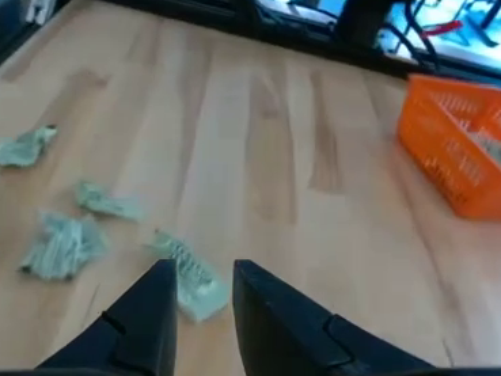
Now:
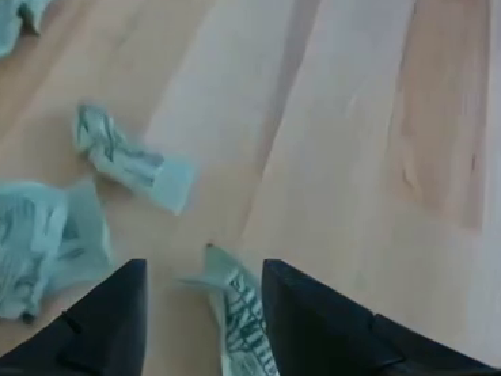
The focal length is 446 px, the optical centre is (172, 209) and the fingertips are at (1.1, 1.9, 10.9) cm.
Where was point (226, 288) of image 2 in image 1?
[167, 247]
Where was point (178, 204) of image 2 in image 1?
[138, 218]
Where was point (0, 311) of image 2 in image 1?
[59, 270]
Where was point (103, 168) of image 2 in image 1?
[95, 207]
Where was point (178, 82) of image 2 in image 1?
[127, 167]
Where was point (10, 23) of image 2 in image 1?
[33, 147]
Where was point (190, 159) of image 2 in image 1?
[139, 201]
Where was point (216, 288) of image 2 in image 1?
[163, 249]
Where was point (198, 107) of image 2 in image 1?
[140, 178]
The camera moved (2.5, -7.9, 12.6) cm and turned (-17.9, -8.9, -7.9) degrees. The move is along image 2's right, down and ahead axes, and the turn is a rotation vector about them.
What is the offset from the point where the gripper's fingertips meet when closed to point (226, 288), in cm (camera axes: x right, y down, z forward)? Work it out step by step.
Match in image 1: (167, 247)
Lens distortion: small
Without the rotation = (167, 247) rotated by (17.9, 8.9, 7.9) degrees = (242, 109)
Shift in y = 109 − 288 = -179 px
Pixels from centre = 109 − 209 = -100 px
Depth = (focal length × move down − pixels from centre × move ahead) ÷ shift = (446 × (-7.9) − (-100) × 12.6) ÷ (-179) = (-3523.4 − (-1260)) ÷ (-179) = -2263.4 ÷ (-179) = 12.6 cm
Right of the camera = (x − centre x) × depth ÷ focal length = (226 − 172) × 12.6 ÷ 446 = 1.5 cm
Down from the camera = (y − centre y) × depth ÷ focal length = (288 − 209) × 12.6 ÷ 446 = 2.2 cm
From the fingertips = (right, down, depth) − fingertips = (1.5, 2.2, 12.6) − (1.1, 1.9, 10.9) = (0.4, 0.3, 1.7) cm
Is that point where the fingertips would close? maybe
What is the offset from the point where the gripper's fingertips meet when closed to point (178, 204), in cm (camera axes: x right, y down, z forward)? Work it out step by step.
Match in image 1: (138, 218)
Lens distortion: small
Without the rotation = (138, 218) rotated by (17.9, 8.9, 7.9) degrees = (217, 75)
Shift in y = 75 − 204 = -129 px
Pixels from centre = 75 − 209 = -134 px
Depth = (focal length × move down − pixels from centre × move ahead) ÷ shift = (446 × (-7.9) − (-134) × 12.6) ÷ (-129) = (-3523.4 − (-1688.4)) ÷ (-129) = -1835 ÷ (-129) = 14.2 cm
Right of the camera = (x − centre x) × depth ÷ focal length = (178 − 172) × 14.2 ÷ 446 = 0.2 cm
Down from the camera = (y − centre y) × depth ÷ focal length = (204 − 209) × 14.2 ÷ 446 = -0.2 cm
From the fingertips = (right, down, depth) − fingertips = (0.2, -0.2, 14.2) − (1.1, 1.9, 10.9) = (-0.9, -2.1, 3.3) cm
Is that point where the fingertips would close? no
